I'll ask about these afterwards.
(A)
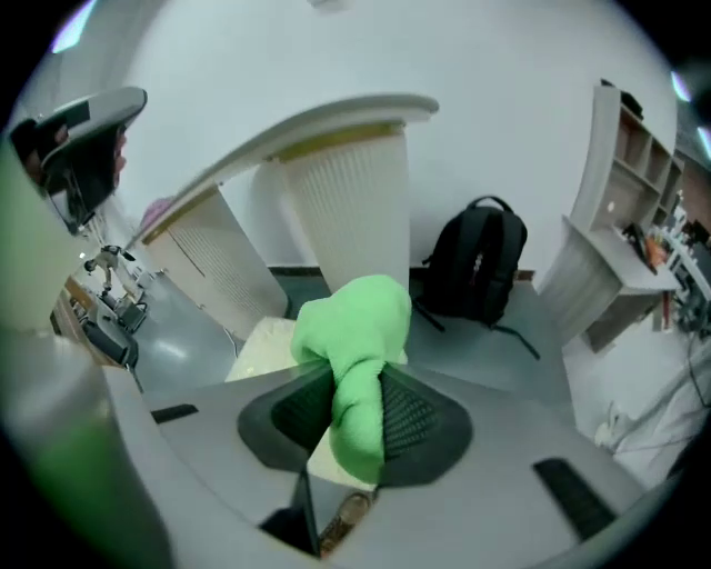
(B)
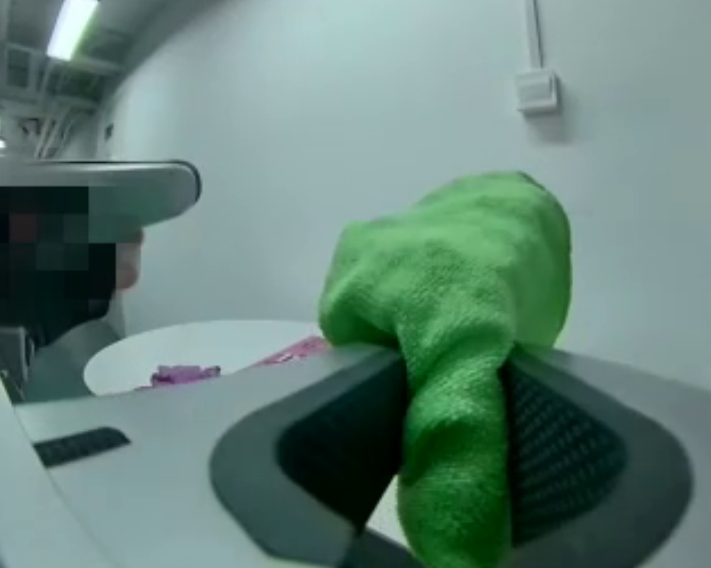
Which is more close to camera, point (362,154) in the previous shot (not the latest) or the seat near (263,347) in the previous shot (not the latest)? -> Point (362,154) in the previous shot (not the latest)
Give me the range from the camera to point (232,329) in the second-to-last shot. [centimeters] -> 71.0 cm
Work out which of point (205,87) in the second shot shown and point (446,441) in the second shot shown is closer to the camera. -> Point (446,441) in the second shot shown
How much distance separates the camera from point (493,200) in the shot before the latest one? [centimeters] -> 45.3 cm
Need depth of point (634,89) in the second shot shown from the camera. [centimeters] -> 43.0 cm
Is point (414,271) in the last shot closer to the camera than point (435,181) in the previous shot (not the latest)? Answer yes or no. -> Yes
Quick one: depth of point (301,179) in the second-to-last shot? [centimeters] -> 28.1 cm
